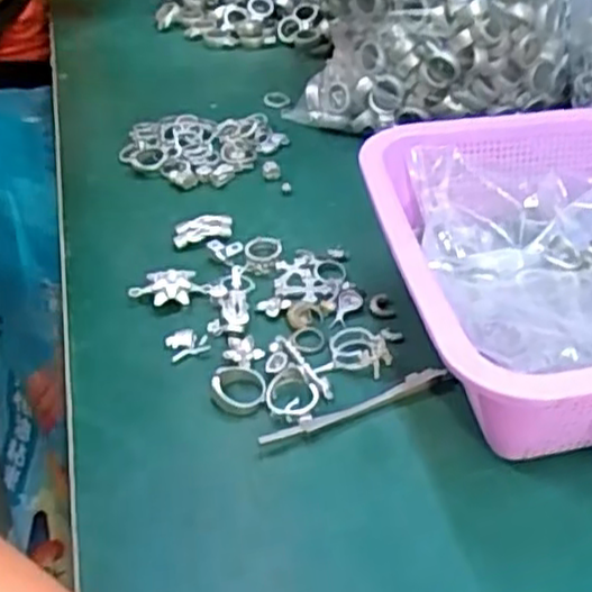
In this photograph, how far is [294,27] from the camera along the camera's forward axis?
76.7 cm

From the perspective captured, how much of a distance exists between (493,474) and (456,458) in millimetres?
19

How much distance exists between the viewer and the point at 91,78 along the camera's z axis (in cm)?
67.0

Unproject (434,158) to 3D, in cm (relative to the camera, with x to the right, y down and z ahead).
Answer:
(8.1, -8.1, 45.5)

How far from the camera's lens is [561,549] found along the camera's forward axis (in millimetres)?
332

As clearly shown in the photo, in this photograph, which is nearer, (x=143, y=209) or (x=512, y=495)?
(x=512, y=495)

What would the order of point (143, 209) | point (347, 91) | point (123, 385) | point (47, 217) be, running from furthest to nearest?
point (47, 217) → point (347, 91) → point (143, 209) → point (123, 385)

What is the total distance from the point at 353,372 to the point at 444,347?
3.95 inches

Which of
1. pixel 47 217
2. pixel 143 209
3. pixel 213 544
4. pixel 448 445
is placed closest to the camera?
pixel 213 544

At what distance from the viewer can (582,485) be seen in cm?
35.5

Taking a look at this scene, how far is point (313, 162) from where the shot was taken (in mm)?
593

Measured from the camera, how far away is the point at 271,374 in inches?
16.28

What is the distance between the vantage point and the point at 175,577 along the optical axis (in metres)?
0.333

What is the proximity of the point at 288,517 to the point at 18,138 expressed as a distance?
578 mm

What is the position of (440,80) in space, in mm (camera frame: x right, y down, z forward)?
(106, -158, 562)

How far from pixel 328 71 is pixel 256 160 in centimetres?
11.0

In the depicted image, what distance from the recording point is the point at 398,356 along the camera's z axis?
0.427 metres

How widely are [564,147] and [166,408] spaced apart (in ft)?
0.925

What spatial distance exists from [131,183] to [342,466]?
0.956 feet

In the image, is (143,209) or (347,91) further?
(347,91)

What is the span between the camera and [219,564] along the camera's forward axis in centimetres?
33.7

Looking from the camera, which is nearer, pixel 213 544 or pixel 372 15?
pixel 213 544

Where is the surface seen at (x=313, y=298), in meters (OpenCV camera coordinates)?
(0.011, 0.001, 0.460)
